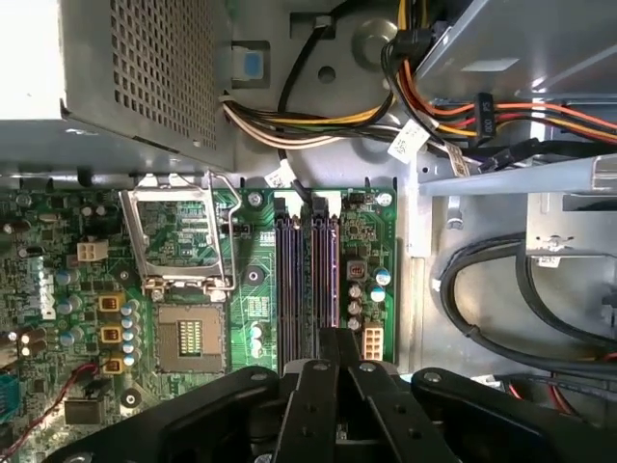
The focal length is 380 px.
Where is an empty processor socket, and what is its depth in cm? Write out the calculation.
Pixel: (188, 334)
Endpoints: (158, 338), (224, 338)
Span in the image = 224 - 158 = 66 px
True span: about 3.8 cm
Depth = focal length * true span / span in the image = 380 * 3.8 / 66 = 21.9 cm
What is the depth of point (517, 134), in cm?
21.3
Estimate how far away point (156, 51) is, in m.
0.113
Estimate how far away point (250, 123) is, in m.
0.200
